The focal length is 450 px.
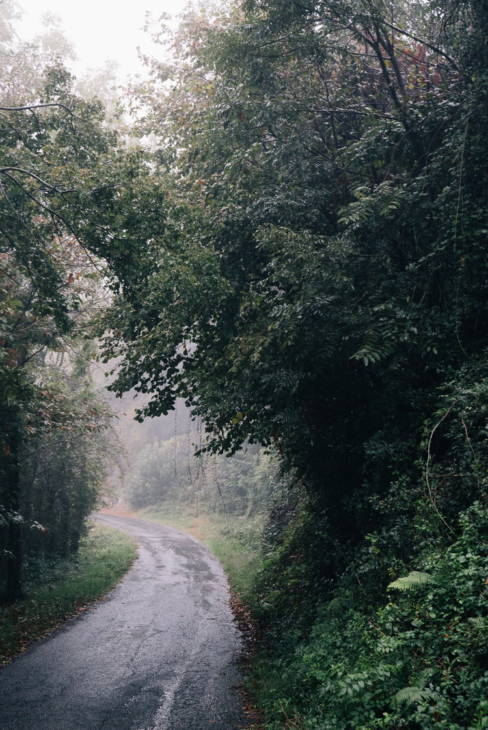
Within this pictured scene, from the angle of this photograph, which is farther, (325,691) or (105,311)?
(105,311)

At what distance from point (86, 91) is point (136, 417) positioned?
2067 cm

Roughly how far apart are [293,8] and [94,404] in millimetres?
13029

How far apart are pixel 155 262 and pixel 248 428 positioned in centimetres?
338

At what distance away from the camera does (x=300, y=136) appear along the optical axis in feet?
27.3

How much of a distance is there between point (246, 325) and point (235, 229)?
1.80 metres

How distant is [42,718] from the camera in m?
5.18

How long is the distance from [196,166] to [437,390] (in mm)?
7035

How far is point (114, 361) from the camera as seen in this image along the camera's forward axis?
51125 mm

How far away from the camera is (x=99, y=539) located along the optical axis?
23844 millimetres

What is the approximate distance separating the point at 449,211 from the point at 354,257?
155 centimetres

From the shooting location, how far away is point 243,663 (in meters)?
7.17

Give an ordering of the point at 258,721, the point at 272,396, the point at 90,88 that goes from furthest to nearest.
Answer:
the point at 90,88 > the point at 272,396 > the point at 258,721

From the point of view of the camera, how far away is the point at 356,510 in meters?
7.34

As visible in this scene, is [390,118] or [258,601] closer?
[390,118]

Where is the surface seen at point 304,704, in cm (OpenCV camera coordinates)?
(69, 387, 514)

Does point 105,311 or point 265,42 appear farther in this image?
point 105,311

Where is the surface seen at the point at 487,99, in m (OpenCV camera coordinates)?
(3.58, -3.92, 6.65)

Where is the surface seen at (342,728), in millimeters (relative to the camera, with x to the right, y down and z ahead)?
(862, 3180, 3953)

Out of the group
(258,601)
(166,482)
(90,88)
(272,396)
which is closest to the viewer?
(272,396)

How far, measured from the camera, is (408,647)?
4.27 meters

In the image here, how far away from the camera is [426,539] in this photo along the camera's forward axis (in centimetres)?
540

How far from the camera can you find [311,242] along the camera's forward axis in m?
7.31
